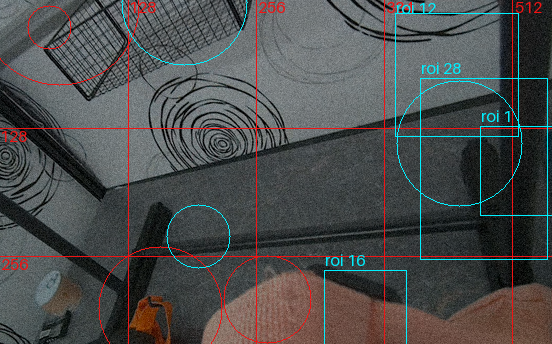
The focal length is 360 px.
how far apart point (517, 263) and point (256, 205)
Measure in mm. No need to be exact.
My estimate is 388 mm.
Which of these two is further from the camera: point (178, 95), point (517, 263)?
point (178, 95)
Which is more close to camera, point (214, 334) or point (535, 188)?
Point (214, 334) is nearer the lens.
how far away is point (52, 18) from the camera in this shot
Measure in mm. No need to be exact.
Roughly 607 mm.
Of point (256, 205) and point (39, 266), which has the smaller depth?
Closer: point (256, 205)
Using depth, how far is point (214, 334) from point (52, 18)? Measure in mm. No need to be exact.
Approximately 724 mm.
